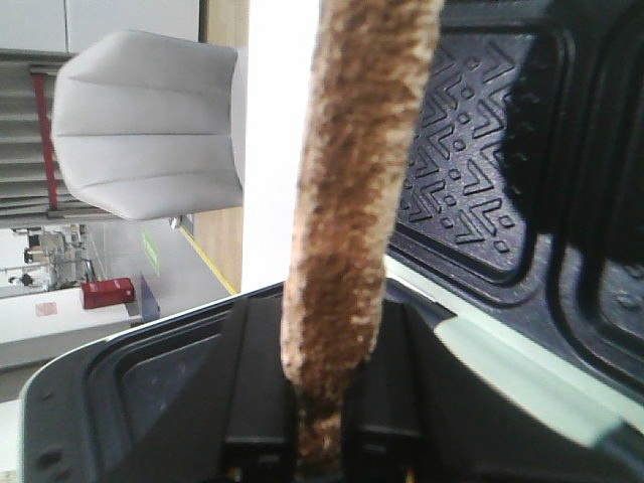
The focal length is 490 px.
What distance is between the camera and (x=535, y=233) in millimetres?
195

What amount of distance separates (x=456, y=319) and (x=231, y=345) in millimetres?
160

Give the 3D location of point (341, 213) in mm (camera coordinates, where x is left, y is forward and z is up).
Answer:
(-3, 77, 1)

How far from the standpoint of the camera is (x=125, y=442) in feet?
0.588

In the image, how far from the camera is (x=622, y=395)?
0.169 m

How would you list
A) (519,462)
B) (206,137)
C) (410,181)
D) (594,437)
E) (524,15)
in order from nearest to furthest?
1. (519,462)
2. (594,437)
3. (524,15)
4. (410,181)
5. (206,137)

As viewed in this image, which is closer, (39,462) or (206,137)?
(39,462)

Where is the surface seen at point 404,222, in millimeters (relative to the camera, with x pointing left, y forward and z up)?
(-43, 263, -2)

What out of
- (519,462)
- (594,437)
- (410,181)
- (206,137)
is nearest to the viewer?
(519,462)

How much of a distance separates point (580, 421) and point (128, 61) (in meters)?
1.298

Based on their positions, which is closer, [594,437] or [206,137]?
[594,437]

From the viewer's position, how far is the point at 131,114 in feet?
4.348

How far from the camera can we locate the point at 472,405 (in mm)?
77

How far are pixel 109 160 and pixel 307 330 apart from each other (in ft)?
4.498

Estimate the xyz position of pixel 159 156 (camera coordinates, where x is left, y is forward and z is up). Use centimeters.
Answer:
(44.8, 135.7, 17.2)

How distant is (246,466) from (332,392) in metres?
0.020

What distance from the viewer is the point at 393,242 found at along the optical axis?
0.267 m

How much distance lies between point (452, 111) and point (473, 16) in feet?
0.134

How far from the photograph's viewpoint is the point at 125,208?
4.150 feet

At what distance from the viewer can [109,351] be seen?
0.229 m

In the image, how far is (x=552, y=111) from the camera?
0.603 ft

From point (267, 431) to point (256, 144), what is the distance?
508mm
